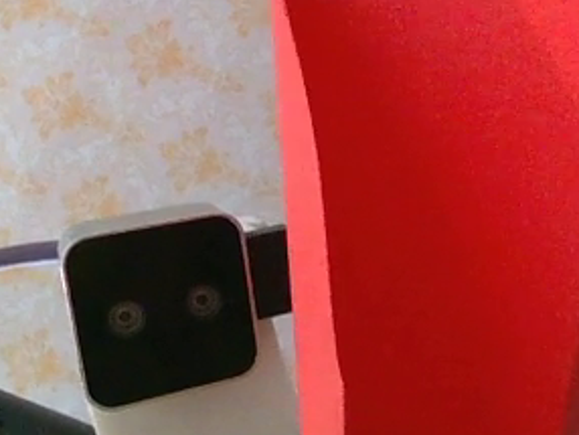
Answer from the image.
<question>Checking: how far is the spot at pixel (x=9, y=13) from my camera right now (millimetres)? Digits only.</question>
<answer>675</answer>
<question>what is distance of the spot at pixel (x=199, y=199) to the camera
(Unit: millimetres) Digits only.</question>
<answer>684</answer>
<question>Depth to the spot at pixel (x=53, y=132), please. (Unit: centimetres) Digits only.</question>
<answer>68.2</answer>
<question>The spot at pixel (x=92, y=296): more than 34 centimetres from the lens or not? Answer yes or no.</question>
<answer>no</answer>
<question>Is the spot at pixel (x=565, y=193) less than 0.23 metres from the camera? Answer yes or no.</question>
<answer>yes</answer>
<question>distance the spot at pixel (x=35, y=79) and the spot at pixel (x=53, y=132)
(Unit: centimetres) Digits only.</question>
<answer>4.6</answer>
